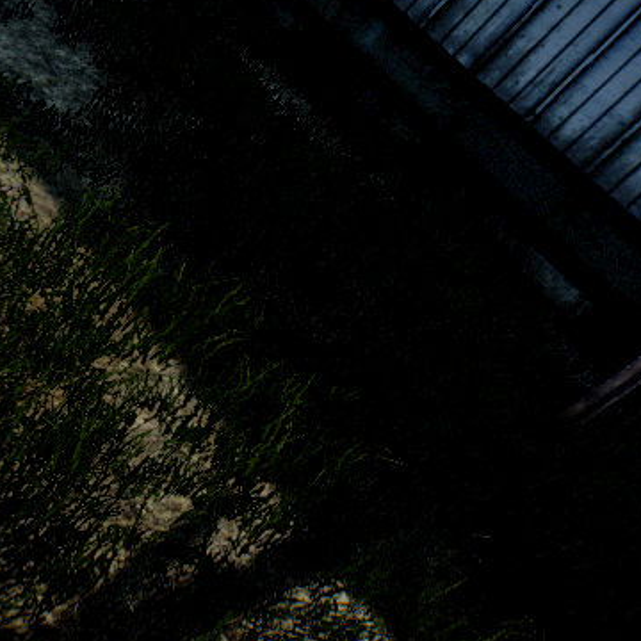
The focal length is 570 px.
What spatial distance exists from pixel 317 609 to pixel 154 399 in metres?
1.51

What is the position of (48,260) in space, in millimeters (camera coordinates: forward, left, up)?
(3515, 1709, 393)

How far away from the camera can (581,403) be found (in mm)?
6634

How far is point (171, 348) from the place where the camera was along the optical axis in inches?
157

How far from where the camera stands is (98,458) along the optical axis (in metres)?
3.14

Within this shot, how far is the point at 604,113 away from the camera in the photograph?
10.2m

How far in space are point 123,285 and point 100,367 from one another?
2.40 feet

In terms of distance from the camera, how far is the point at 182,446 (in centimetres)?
355

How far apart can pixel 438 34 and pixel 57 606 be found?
11461mm

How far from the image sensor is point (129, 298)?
3.96 m

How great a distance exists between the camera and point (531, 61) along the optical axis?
10.5 meters

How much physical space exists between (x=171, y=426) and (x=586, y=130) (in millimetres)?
9831

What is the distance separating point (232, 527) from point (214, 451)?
18.9 inches

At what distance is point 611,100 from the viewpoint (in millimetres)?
10132

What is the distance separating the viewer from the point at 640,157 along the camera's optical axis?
10.1m

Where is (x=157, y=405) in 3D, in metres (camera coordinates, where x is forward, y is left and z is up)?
(3.62, 1.02, -0.50)

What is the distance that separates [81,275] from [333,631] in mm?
2468

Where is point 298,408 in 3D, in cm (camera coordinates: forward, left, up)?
(422, 17, -61)
